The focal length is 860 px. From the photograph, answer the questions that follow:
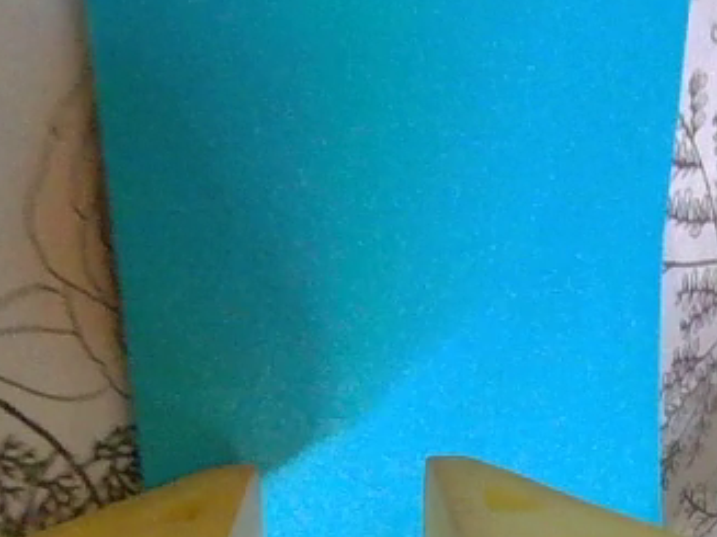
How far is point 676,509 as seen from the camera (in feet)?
0.612

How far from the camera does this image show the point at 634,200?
130 millimetres

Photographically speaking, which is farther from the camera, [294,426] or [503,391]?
[503,391]

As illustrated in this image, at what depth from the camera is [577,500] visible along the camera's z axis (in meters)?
0.082

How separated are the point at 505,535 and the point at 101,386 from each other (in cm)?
3.9

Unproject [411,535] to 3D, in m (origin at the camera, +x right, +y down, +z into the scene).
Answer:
(0.007, 0.036, 0.119)

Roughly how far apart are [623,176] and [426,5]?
49 millimetres

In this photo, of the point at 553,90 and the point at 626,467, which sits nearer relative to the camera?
the point at 553,90

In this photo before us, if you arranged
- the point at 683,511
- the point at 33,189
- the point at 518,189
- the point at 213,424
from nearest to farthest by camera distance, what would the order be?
the point at 33,189, the point at 213,424, the point at 518,189, the point at 683,511

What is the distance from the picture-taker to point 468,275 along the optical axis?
4.31 inches

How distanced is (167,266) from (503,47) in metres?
0.048

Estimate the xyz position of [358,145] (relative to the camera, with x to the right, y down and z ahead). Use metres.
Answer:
(0.000, -0.013, 0.091)

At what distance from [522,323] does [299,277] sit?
4.2 centimetres

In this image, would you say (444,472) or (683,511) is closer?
(444,472)

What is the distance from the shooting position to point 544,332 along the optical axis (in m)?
0.124

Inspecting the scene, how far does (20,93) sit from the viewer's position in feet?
0.220

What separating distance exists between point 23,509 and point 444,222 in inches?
2.17

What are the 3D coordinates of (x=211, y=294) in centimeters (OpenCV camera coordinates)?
(-1.5, 0.3, 8.5)

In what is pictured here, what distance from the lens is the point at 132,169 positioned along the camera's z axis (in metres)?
0.075

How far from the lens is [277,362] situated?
9.3 cm

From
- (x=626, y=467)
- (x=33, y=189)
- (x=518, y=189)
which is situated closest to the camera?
(x=33, y=189)

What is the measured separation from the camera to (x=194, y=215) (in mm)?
81

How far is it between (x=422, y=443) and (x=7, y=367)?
0.057 meters
